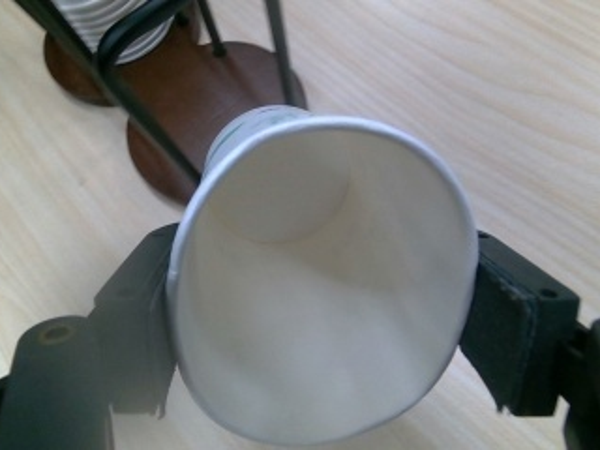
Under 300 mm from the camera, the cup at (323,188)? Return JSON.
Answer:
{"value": true}
